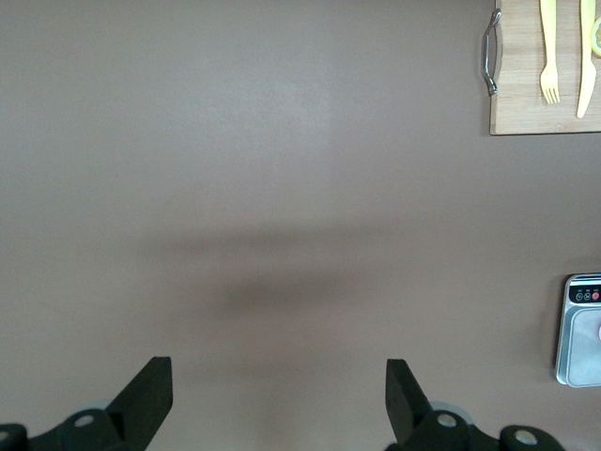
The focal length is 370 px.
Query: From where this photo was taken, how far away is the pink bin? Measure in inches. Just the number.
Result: Can't see any pink bin.
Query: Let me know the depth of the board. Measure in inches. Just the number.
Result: 21.7
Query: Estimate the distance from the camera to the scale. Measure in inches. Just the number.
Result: 23.9
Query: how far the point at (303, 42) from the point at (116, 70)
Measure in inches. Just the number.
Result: 10.5
